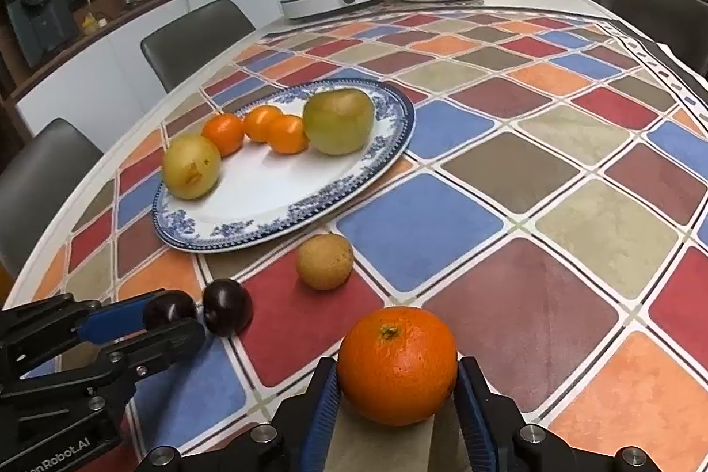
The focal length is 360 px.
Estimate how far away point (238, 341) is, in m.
0.160
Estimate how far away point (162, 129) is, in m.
0.377
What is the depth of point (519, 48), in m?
0.346
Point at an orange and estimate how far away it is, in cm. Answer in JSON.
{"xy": [398, 365], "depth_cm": 10.1}
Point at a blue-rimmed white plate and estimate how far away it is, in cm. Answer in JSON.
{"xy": [254, 215], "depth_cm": 20.6}
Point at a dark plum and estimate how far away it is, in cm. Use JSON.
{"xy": [168, 308], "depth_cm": 14.1}
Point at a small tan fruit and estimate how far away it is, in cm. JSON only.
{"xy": [324, 261], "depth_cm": 15.6}
